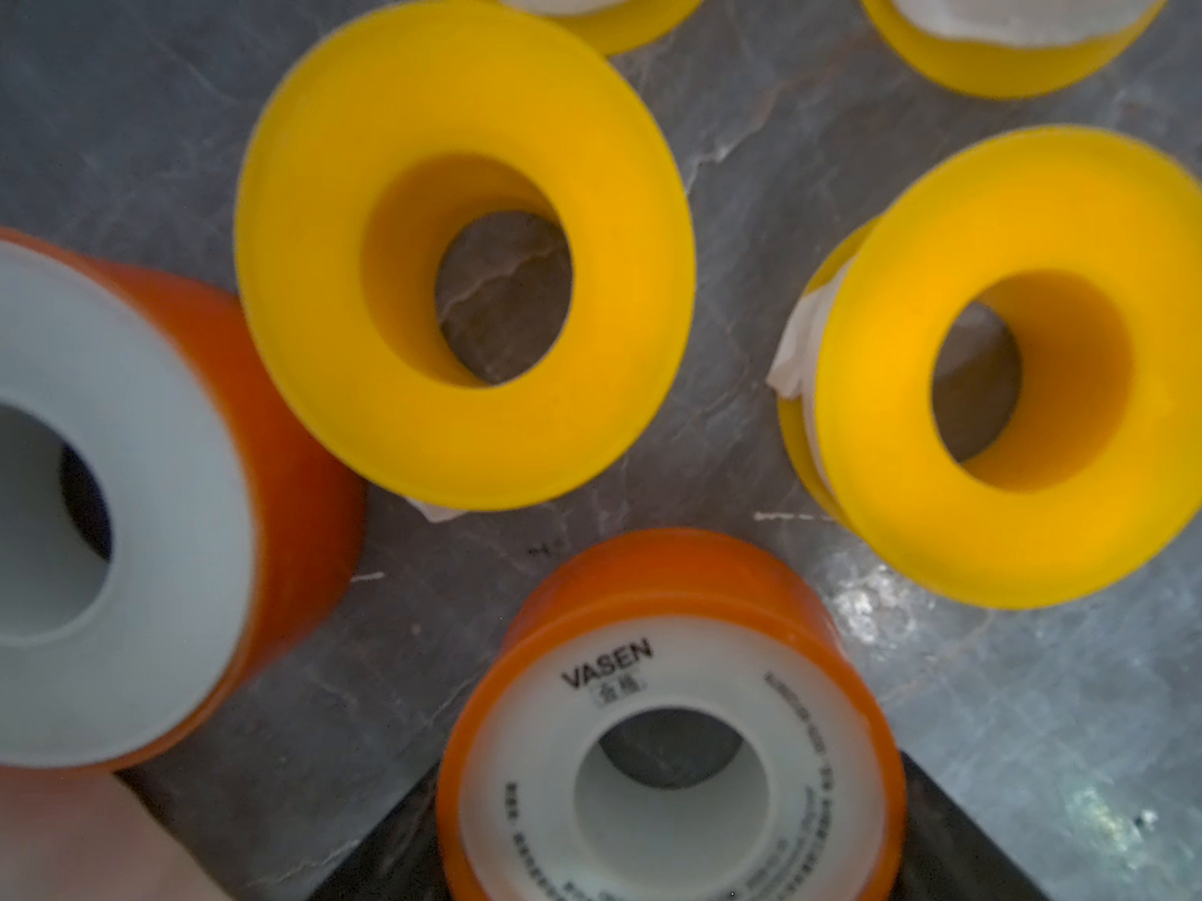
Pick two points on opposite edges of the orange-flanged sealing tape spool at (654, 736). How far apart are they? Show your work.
True size ≈ 6.0 cm
Opposite edges: (451, 736), (891, 736)
Apparent size = 891 − 451 = 440 px
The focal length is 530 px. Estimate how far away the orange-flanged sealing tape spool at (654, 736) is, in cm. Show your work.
Depth = focal length × true size / apparent size = 530 × 6.0 / 440 = 7.2 cm
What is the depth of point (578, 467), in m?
0.071
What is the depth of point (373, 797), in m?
0.107
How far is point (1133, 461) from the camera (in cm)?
7.2
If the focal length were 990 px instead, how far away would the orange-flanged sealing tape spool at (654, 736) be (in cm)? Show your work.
Depth = focal length × true size / apparent size = 990 × 6.0 / 440 = 13.5 cm
